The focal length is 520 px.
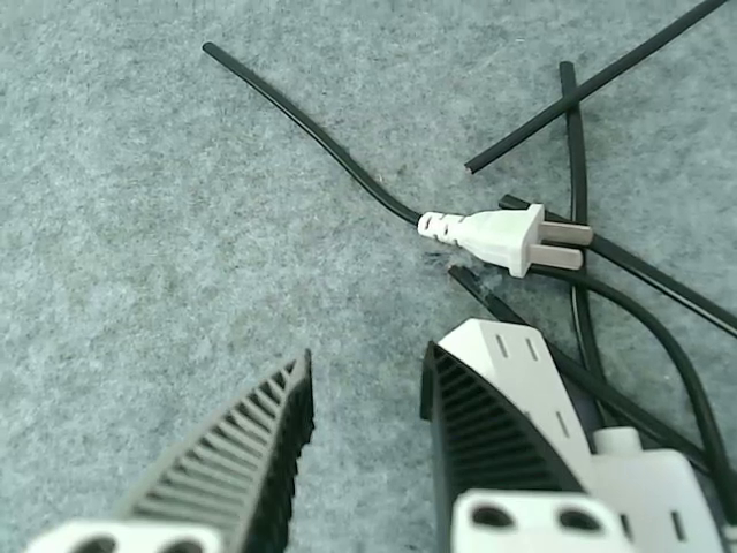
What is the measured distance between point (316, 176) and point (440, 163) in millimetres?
47

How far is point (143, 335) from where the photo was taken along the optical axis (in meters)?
0.191

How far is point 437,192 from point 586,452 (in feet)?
0.321

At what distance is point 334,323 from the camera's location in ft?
0.589

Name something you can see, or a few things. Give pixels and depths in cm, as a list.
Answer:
- two-prong plug (496, 236): 16.2 cm

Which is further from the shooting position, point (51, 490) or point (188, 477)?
point (51, 490)

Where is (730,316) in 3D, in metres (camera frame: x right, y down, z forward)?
(0.110, 0.011, 0.157)

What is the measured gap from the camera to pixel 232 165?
208mm

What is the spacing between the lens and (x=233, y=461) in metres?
0.092

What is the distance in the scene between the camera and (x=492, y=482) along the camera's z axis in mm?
86

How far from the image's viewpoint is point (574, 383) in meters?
0.157

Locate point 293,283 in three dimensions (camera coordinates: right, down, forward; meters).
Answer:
(-0.026, 0.002, 0.187)

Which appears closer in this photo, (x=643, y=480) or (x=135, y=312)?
(x=643, y=480)

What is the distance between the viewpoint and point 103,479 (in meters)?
0.176

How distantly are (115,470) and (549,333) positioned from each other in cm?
15.1

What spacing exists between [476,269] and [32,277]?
0.566ft

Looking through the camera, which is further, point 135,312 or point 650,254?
point 135,312

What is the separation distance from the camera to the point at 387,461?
0.531 feet
